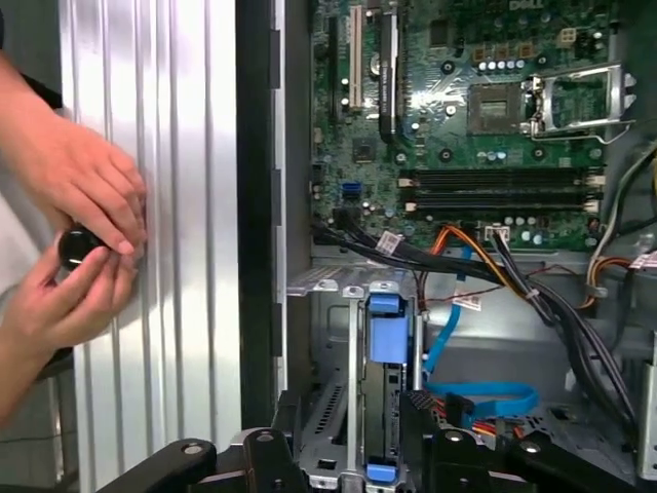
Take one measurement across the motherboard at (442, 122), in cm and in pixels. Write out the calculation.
True size ≈ 22.8 cm
Endpoints: (313, 121), (594, 125)
Apparent size = √((594 − 313)² + (125 − 121)²) = 281 px
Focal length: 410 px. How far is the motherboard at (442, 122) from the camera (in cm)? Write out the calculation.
Distance from the camera = focal length × true size ÷ apparent size = 410 × 22.8 ÷ 281 = 33.3 cm
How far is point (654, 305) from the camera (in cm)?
25.8
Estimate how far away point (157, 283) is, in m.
0.44
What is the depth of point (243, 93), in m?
0.22
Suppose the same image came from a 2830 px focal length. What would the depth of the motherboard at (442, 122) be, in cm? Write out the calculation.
Distance from the camera = focal length × true size ÷ apparent size = 2830 × 22.8 ÷ 281 = 229.6 cm
